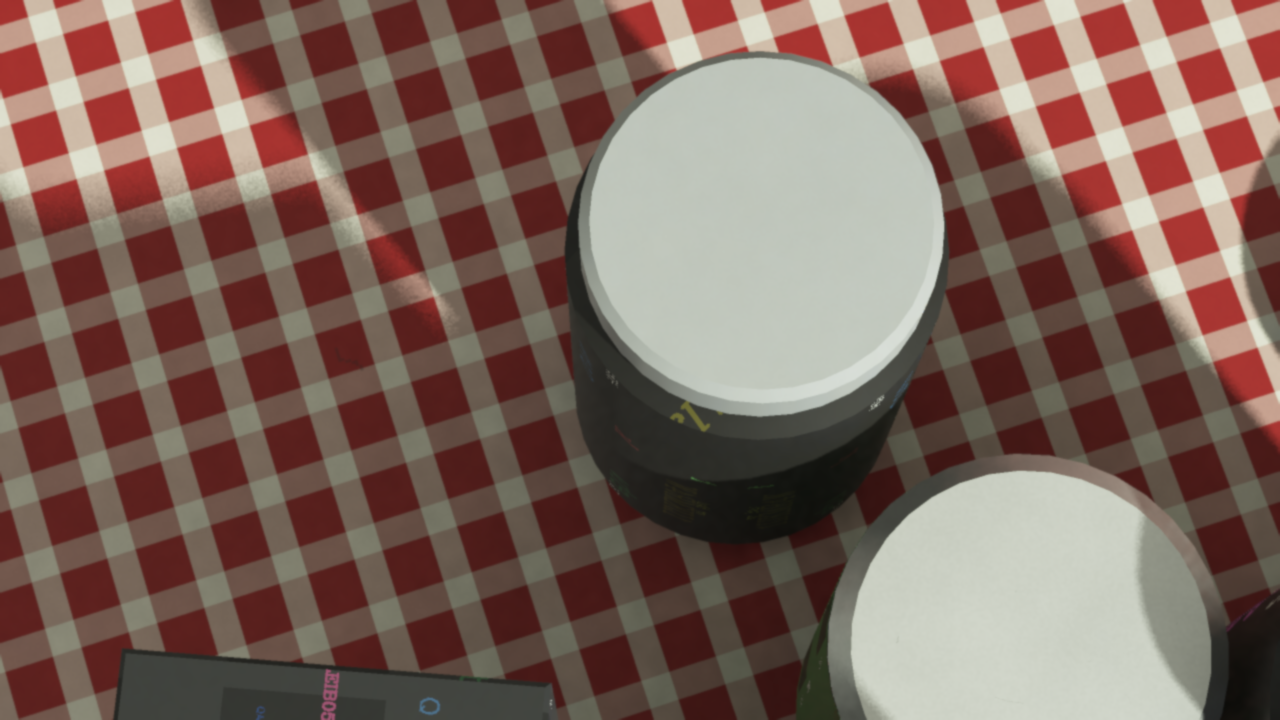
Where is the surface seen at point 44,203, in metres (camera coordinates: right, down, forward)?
(-0.136, -0.036, 0.669)

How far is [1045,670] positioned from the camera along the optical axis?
536mm

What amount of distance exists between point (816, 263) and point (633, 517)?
14.5cm

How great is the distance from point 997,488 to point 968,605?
0.074 ft

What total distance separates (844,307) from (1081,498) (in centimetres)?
6.1

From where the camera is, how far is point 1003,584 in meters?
0.539

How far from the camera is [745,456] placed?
0.551m

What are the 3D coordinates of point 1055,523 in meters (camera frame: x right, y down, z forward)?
(0.077, 0.030, 0.542)

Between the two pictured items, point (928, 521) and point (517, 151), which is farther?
point (517, 151)

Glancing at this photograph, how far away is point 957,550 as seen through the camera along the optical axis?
1.773 feet

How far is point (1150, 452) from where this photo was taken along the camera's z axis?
0.657 m

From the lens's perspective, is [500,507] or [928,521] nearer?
[928,521]

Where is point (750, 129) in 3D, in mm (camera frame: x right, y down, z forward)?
(20, -41, 528)

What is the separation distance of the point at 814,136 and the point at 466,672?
17.4cm

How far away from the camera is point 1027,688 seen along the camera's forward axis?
0.535 m

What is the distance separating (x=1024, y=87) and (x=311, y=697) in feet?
1.022

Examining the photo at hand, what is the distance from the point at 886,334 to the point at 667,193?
0.047 meters

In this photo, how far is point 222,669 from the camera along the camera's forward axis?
42.0 cm

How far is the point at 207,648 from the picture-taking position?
64.6 cm

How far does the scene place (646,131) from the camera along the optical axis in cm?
52.8

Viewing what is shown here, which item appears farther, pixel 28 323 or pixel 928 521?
pixel 28 323
